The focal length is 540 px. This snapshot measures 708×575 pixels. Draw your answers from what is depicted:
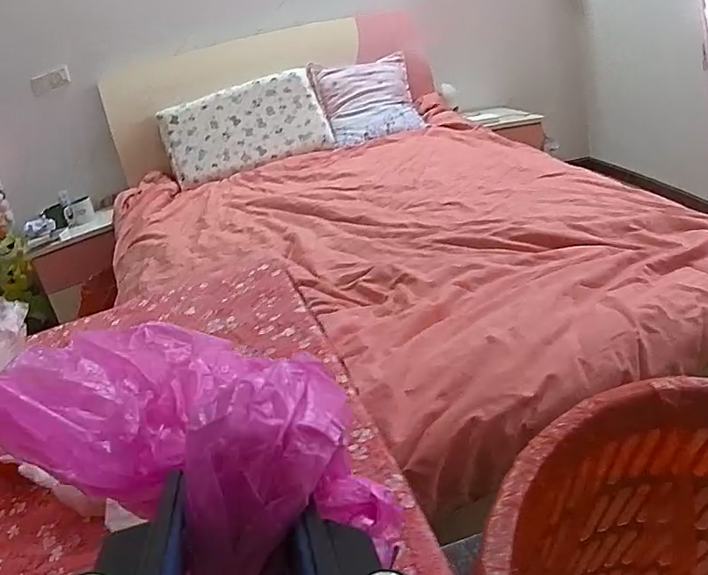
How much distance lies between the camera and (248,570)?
0.10 metres

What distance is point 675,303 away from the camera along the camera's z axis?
805 mm

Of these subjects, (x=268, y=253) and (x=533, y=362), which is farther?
(x=268, y=253)

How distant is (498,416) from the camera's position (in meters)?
0.68

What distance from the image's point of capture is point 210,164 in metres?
2.10

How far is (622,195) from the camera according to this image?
1.34m

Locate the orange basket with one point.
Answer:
[705, 543]

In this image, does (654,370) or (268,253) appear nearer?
(654,370)

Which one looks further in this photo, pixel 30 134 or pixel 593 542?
pixel 30 134

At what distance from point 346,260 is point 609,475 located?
89.9cm

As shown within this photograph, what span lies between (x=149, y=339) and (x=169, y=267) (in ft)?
4.21

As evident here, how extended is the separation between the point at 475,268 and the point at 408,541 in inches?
34.09

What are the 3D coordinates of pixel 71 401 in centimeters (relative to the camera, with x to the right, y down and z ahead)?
(-7.2, 2.9, 12.3)

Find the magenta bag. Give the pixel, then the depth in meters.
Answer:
[171, 423], 0.122 meters

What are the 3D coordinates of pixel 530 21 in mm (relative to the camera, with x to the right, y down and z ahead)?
(1061, -1503, 2695)

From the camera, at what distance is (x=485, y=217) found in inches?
52.61

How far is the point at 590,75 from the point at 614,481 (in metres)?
3.12

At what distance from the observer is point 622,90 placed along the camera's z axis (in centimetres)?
265.4

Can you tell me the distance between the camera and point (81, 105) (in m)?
2.12
